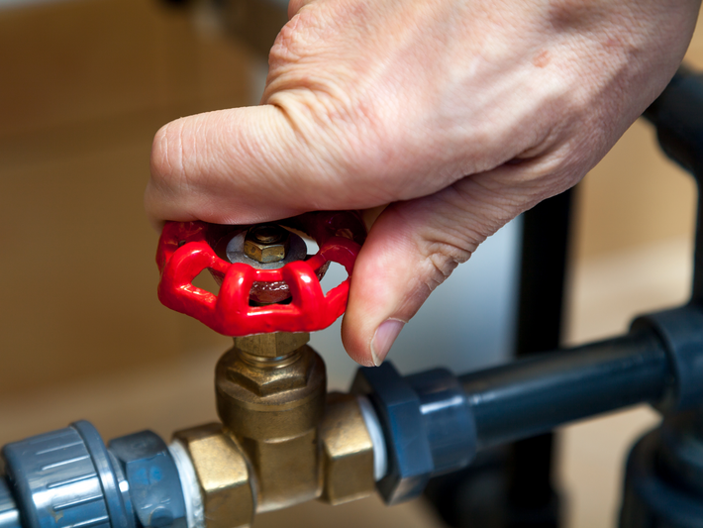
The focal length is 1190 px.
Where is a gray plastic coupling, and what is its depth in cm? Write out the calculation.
Location: (418, 426)
Edge pixels: (389, 363), (424, 487)
Span in pixels = √((424 − 389)² + (487 − 363)²) = 129 px
True span ≈ 4.0 cm
Depth = focal length × true span ÷ span in pixels = 1190 × 4.0 ÷ 129 = 36.9 cm
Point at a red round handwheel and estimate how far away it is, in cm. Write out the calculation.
Location: (243, 276)
Edge pixels: (159, 282), (351, 268)
Span in pixels = √((351 − 159)² + (282 − 268)²) = 193 px
True span ≈ 5.1 cm
Depth = focal length × true span ÷ span in pixels = 1190 × 5.1 ÷ 193 = 31.4 cm
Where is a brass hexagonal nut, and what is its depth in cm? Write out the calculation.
Location: (346, 451)
Edge pixels: (342, 394), (350, 500)
Span in pixels = √((350 − 342)² + (500 − 394)²) = 106 px
True span ≈ 3.2 cm
Depth = focal length × true span ÷ span in pixels = 1190 × 3.2 ÷ 106 = 35.9 cm
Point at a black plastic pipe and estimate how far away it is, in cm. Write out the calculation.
Location: (566, 386)
Edge pixels: (473, 412), (665, 359)
Span in pixels = √((665 − 473)² + (412 − 359)²) = 199 px
True span ≈ 6.5 cm
Depth = focal length × true span ÷ span in pixels = 1190 × 6.5 ÷ 199 = 38.9 cm
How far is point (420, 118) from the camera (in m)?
0.312
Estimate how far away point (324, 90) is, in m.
0.319
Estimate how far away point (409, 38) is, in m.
0.316
